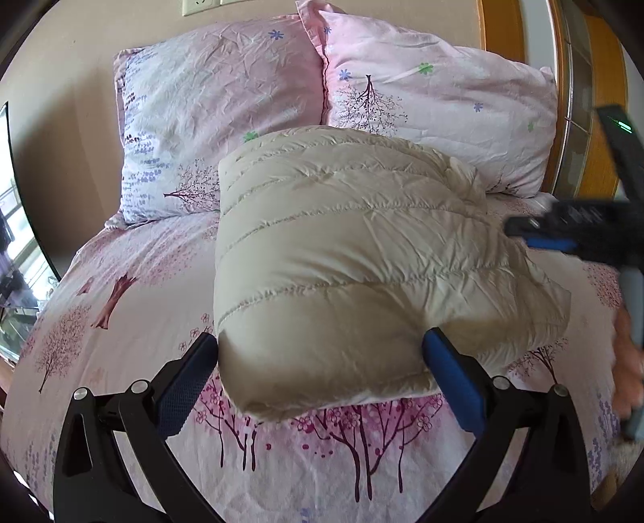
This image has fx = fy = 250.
Query: What's the z-distance of the surface at (360, 468) from the camera?
Result: About 10.9 cm.
Query: How far away from the viewer does the surface at (401, 332) sit?
Result: About 9.2 cm.
Query: Distance from the surface at (133, 161) to the surface at (387, 285)?
Result: About 47.0 cm.
Query: What's the depth to the surface at (185, 273)?
Result: About 26.0 cm.
Query: please estimate depth for the surface at (133, 161)
Result: About 32.4 cm.
Query: Identify the one closer to the camera: the surface at (387, 285) or the surface at (344, 152).
Result: The surface at (387, 285).
Query: Length of the straight line joining the surface at (185, 273) and the surface at (344, 152)?
Result: About 22.1 cm.
Query: Depth reading at the surface at (194, 291)?
Result: About 23.8 cm.
